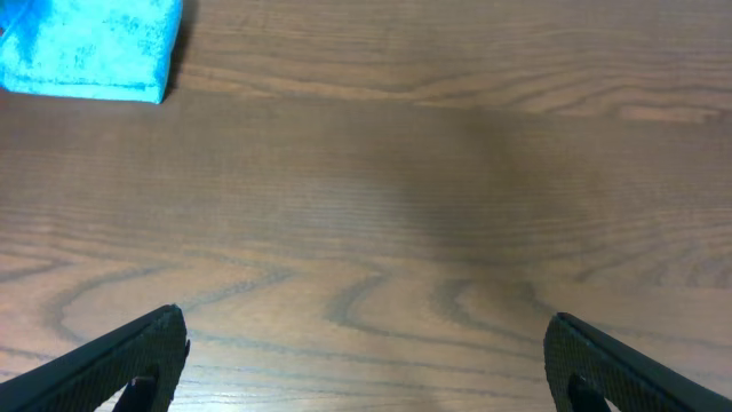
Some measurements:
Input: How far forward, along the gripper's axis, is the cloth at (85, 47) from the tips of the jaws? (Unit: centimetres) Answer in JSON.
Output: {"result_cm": 30.3}
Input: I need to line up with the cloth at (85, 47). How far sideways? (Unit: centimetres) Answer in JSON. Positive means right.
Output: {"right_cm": -26.4}
